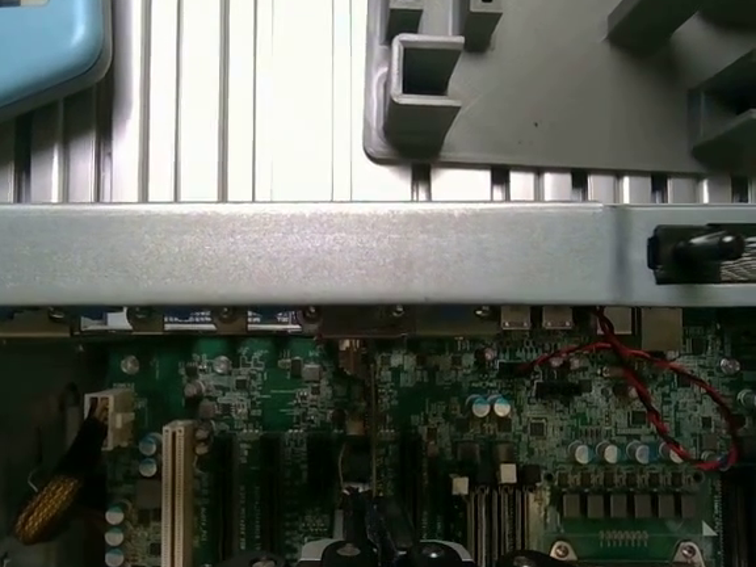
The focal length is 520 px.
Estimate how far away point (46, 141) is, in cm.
25.4
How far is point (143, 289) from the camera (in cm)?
8.2
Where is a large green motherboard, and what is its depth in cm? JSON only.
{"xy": [500, 462], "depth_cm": 22.1}
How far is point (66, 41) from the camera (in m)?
0.22
